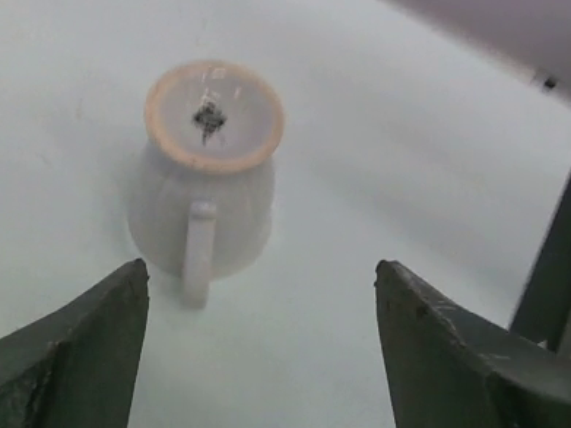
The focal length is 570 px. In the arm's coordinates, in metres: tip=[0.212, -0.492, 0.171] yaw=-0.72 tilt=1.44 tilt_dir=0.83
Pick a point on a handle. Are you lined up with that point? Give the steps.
Handle: at (202, 214)
Spot straight below the gripper: (204, 410)
Error right in the image ≈ -0.011 m
Error up in the image ≈ 0.079 m
Image right, in the arm's axes = (cos(yaw), sin(yaw)) = (cos(-0.72), sin(-0.72)) = (0.752, -0.659)
Image up, in the arm's axes = (-sin(yaw), cos(yaw)) = (0.659, 0.752)
Move = error right × image right + error up × image up = -0.011 × (0.752, -0.659) + 0.079 × (0.659, 0.752) = (0.044, 0.067) m
Target = tip + move = (0.212, -0.492) + (0.044, 0.067) = (0.256, -0.425) m
Length of the move = √(0.044² + 0.067²) = 0.080 m
Lined up (within 0.02 m)? 0.080 ≥ 0.02, so no
